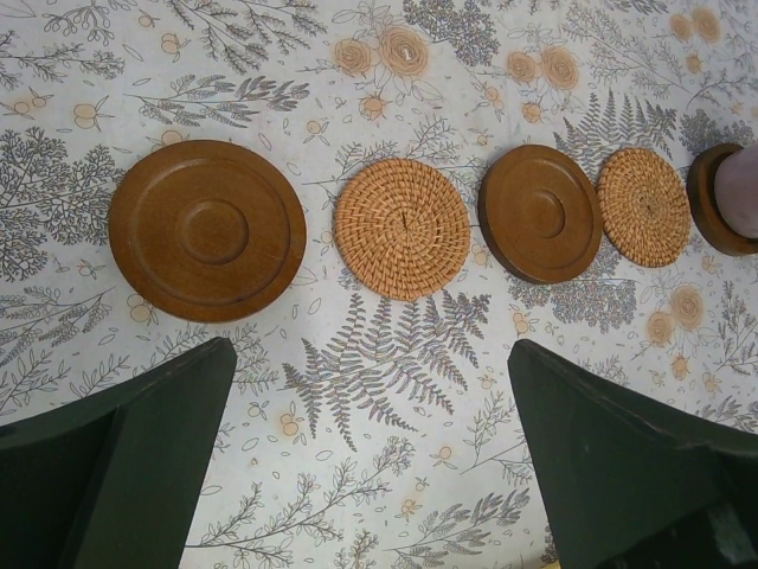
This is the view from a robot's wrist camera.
### Is the gripper going to be short of the tan coaster at (400,225) even after moving 0.25 meters in the direction it points? Yes or no?
no

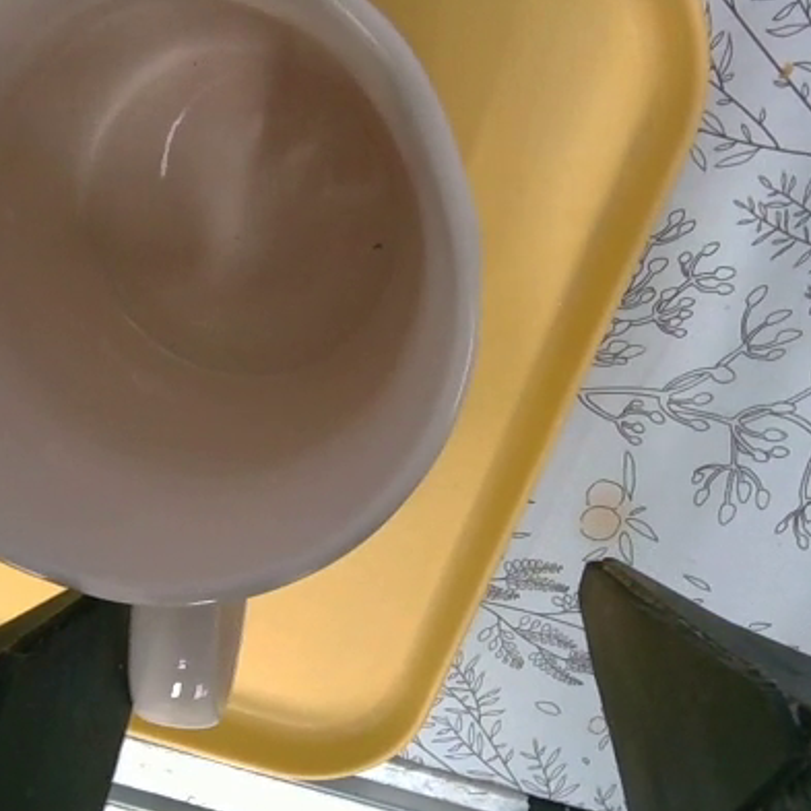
### Is the gripper going to be short of the yellow tray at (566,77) even after moving 0.07 meters in the direction it points? Yes or no?
yes

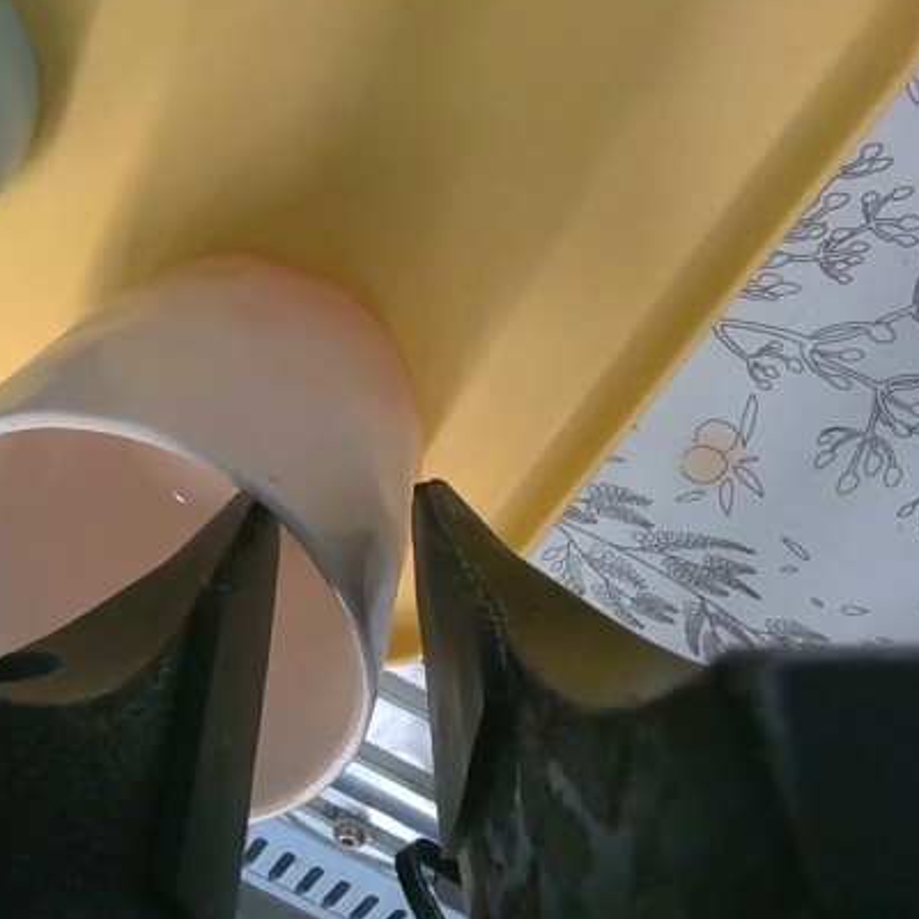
### Is the gripper going to be short of the yellow tray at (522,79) even after moving 0.1 meters in the direction it points? Yes or no?
no

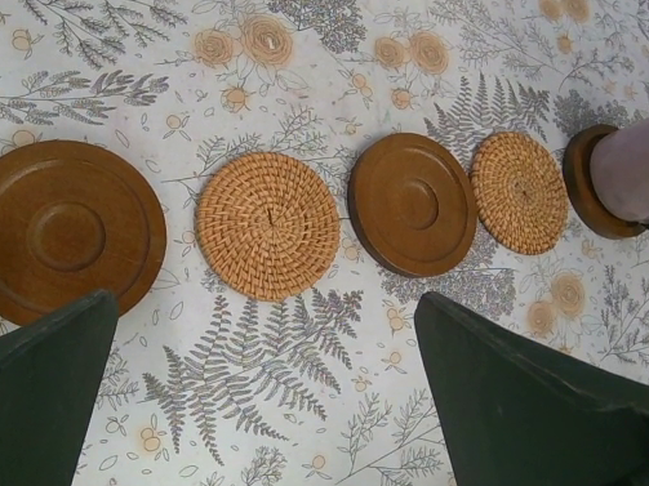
### Is the gripper going to be short of the tan coaster at (266,213) even after moving 0.06 meters in the direction it points? Yes or no?
yes

